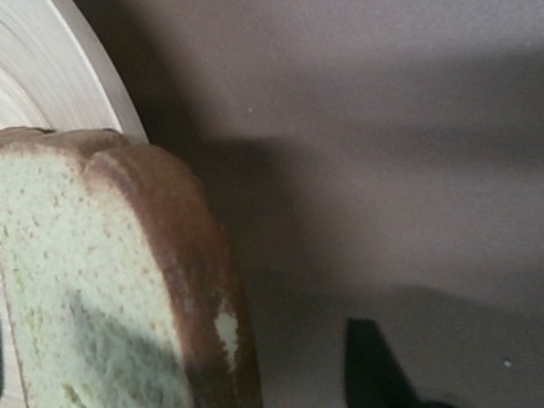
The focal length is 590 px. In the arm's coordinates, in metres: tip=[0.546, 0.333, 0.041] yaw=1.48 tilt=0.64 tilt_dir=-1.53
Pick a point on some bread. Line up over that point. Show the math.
Bread: at (127, 312)
Going straight down, the gripper lands at: (178, 335)
Gap right in the picture ≈ 0.001 m
Gap up in the picture ≈ 0.017 m
Picture right, in the arm's axes = (cos(yaw), sin(yaw)) = (cos(1.48), sin(1.48)) = (0.091, 0.996)
Picture up, in the arm's axes = (-sin(yaw), cos(yaw)) = (-0.996, 0.091)
Move = gap right × picture right + gap up × picture up = 0.001 × (0.091, 0.996) + 0.017 × (-0.996, 0.091) = (-0.017, 0.003) m
Goal = tip + move = (0.546, 0.333) + (-0.017, 0.003) = (0.529, 0.336) m
Distance to move = √((-0.017)² + 0.003²) = 0.017 m
Lined up before moving (within 0.02 m)? 0.017 < 0.02, so yes
